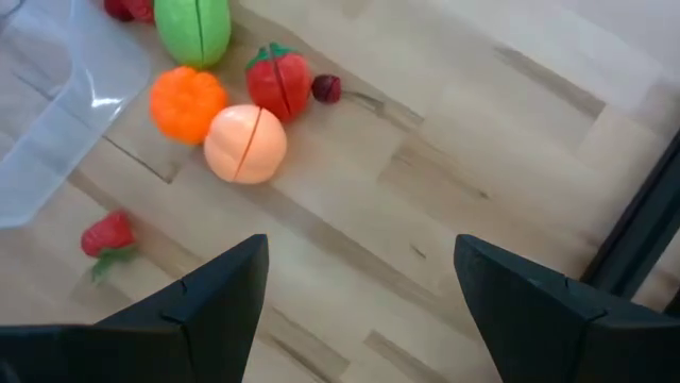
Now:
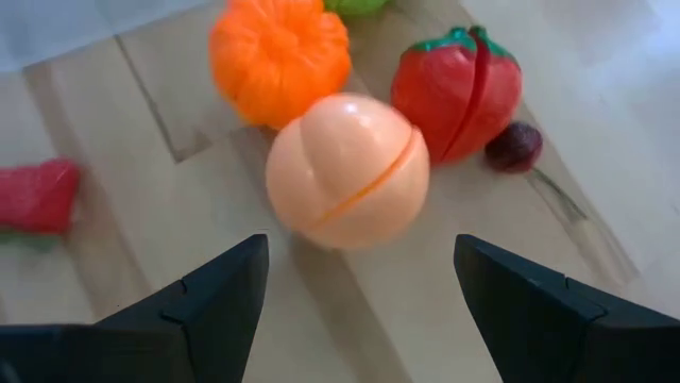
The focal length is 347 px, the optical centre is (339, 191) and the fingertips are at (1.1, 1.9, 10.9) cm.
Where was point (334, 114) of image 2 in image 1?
[221, 122]
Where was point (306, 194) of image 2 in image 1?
[227, 163]
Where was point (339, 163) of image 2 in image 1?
[232, 143]
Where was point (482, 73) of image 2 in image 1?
[277, 67]
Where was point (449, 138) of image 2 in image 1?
[284, 104]
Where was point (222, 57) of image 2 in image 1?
[162, 122]
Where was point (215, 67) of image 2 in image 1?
[161, 128]
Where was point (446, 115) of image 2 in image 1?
[274, 94]
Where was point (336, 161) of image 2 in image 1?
[231, 143]
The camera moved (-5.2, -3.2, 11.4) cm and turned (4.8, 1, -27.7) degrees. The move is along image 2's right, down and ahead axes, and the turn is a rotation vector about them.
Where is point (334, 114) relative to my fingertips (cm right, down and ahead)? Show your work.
Match in image 1: (221, 122)
Lens distortion: small
Without the rotation = (221, 122) rotated by (-4.8, -1, 27.7) degrees = (255, 103)
Disparity in x = 255 - 334 = -79 px
Pixels from centre = 255 - 339 = -84 px
Depth = (focal length * move right - pixels from centre * move ahead) / disparity = (347 * (-5.2) - (-84) * 11.4) / (-79) = (-1804.4 - (-957.6)) / (-79) = -846.8 / (-79) = 10.7 cm
Right of the camera = (x - centre x) * depth / focal length = (334 - 339) * 10.7 / 347 = -0.2 cm
Down from the camera = (y - centre y) * depth / focal length = (114 - 191) * 10.7 / 347 = -2.4 cm
Offset = (right, down, depth) - fingertips = (-0.2, -2.4, 10.7) - (1.1, 1.9, 10.9) = (-1.3, -4.3, -0.2) cm
Between the fingers? no
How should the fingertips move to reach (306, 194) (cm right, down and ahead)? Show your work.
Match in image 1: (227, 163)
Lens distortion: small
Without the rotation = (227, 163) rotated by (-4.8, -1, 27.7) degrees = (241, 141)
Disparity in x = 241 - 306 = -65 px
Pixels from centre = 241 - 339 = -98 px
Depth = (focal length * move right - pixels from centre * move ahead) / disparity = (347 * (-5.2) - (-98) * 11.4) / (-65) = (-1804.4 - (-1117.2)) / (-65) = -687.2 / (-65) = 10.6 cm
Right of the camera = (x - centre x) * depth / focal length = (306 - 339) * 10.6 / 347 = -1.0 cm
Down from the camera = (y - centre y) * depth / focal length = (194 - 191) * 10.6 / 347 = 0.1 cm
Offset = (right, down, depth) - fingertips = (-1.0, 0.1, 10.6) - (1.1, 1.9, 10.9) = (-2.1, -1.8, -0.3) cm
Between the fingers? maybe
